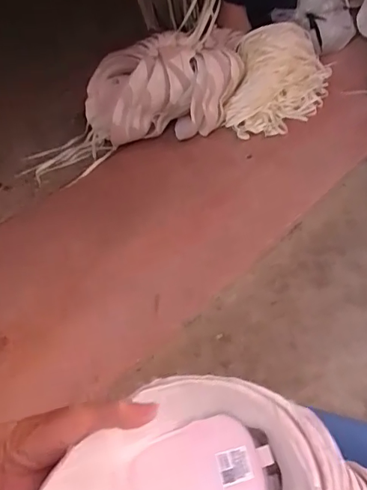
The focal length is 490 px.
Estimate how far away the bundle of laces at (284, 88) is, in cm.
123.2
